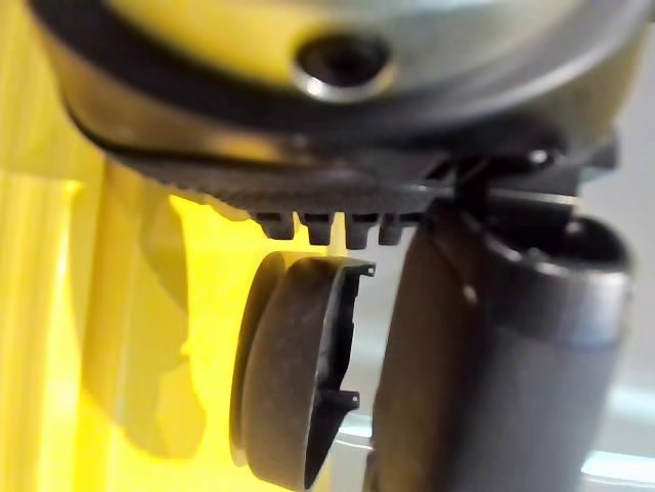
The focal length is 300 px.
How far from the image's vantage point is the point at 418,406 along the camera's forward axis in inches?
2.45

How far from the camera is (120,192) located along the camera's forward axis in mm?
81

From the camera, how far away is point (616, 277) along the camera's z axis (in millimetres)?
45

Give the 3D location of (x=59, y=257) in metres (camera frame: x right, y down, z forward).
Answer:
(-0.064, -0.002, 0.070)

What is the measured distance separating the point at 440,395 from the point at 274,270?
0.13 meters

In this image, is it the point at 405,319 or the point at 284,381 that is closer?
the point at 405,319

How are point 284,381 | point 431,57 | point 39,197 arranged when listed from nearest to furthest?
point 431,57
point 39,197
point 284,381

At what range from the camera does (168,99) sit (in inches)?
1.89

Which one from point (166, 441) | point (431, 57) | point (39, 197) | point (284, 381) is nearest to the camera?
point (431, 57)

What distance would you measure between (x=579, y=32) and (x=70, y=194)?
101mm

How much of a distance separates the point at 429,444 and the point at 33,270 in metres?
0.09

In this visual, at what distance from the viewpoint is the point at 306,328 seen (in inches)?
5.88

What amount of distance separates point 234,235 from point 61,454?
0.09 metres

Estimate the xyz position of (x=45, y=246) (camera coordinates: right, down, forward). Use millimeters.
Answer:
(-65, -4, 67)

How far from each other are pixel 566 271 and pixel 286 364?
12.8 cm

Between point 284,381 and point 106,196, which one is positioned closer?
point 106,196

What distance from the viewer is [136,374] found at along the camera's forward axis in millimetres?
93

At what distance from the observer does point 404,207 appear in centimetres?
8.0

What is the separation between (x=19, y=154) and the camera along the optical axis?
0.200 ft

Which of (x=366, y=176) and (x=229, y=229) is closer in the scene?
(x=366, y=176)

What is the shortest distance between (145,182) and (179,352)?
0.191 ft

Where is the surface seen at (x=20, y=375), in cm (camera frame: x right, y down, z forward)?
(-7.0, 2.4, 6.6)

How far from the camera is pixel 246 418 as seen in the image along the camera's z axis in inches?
5.94
